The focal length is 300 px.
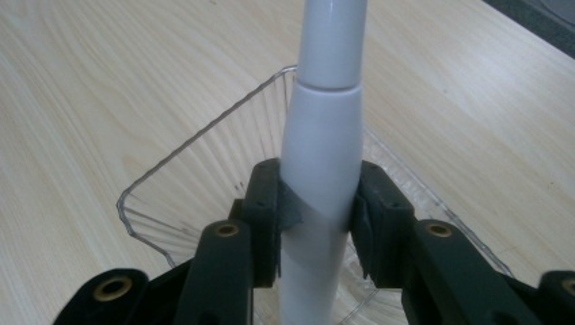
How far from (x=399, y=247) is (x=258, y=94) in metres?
0.198

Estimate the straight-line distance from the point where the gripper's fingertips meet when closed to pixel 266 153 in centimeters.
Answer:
12.2

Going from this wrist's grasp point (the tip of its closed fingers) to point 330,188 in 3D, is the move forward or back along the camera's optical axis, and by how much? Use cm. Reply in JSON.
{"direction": "back", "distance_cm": 2.8}

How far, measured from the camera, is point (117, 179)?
22.4 cm

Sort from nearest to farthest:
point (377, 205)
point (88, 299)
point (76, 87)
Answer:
1. point (88, 299)
2. point (377, 205)
3. point (76, 87)

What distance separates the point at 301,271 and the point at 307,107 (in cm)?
5.7

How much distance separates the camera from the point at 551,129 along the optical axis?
0.234 m

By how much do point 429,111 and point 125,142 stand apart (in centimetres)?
24.8

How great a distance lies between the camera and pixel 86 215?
0.702 feet

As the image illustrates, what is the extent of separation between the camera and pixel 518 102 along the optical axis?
0.800 ft

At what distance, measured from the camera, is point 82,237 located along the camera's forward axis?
0.209 meters

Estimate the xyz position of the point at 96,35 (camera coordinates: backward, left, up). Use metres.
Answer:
(-0.278, 0.180, 0.122)

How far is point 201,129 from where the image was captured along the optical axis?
0.783 feet

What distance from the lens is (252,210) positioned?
0.237 feet

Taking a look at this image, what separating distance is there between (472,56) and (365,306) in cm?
23.3

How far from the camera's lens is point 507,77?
253 millimetres

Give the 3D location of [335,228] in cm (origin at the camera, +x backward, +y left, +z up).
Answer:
(-9.1, -1.5, -2.0)

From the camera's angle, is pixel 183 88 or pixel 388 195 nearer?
pixel 388 195

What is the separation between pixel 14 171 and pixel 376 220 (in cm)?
27.9

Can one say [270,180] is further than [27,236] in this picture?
No

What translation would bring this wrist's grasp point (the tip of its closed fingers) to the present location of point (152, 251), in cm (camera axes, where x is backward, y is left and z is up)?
(-9.2, 10.2, -5.3)

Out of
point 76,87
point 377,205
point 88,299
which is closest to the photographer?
point 88,299

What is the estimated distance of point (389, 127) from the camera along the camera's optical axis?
0.775 ft

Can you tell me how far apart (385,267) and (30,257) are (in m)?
0.245

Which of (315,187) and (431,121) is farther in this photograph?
(431,121)

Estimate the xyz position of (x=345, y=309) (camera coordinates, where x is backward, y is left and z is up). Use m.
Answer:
(-0.189, -0.038, -0.095)

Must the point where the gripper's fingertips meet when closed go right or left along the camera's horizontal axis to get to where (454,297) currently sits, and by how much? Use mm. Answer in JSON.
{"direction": "right", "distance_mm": 20}
